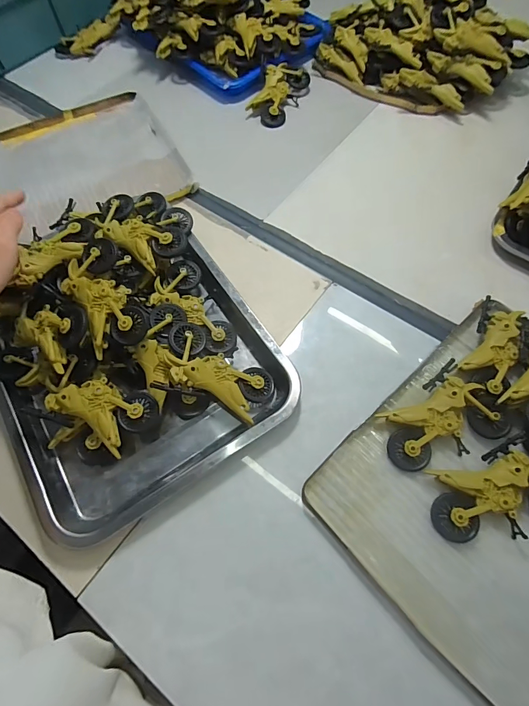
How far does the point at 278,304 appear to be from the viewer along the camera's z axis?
1.436 ft

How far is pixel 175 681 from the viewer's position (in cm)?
28.3

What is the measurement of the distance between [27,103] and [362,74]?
1.787 ft

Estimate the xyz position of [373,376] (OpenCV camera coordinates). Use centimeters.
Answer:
(11.5, 2.5, 38.9)

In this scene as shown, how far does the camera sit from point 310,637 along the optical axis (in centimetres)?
29.3

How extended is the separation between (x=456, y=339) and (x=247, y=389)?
0.234m

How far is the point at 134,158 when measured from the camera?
522 mm

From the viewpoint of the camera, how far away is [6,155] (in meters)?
0.535

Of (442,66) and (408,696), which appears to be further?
(442,66)

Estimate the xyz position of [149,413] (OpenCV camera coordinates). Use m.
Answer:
(-0.110, 0.058, 0.352)

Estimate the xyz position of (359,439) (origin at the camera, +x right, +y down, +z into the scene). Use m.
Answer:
(0.092, 0.084, 0.356)

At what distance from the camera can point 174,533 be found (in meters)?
0.330

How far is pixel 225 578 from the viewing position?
314 millimetres

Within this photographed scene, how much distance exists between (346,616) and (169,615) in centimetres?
14.6

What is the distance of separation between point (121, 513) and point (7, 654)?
0.115m

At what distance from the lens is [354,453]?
34.9 centimetres

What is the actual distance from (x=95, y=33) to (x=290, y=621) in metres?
0.907

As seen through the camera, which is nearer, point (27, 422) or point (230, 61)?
point (27, 422)

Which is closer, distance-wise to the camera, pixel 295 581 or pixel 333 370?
pixel 295 581

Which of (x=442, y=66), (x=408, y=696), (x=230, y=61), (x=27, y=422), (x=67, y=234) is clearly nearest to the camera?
(x=408, y=696)

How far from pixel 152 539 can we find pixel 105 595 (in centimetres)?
5.4

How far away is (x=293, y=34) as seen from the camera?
596 millimetres

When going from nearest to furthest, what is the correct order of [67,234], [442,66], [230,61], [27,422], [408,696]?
[408,696]
[27,422]
[67,234]
[442,66]
[230,61]
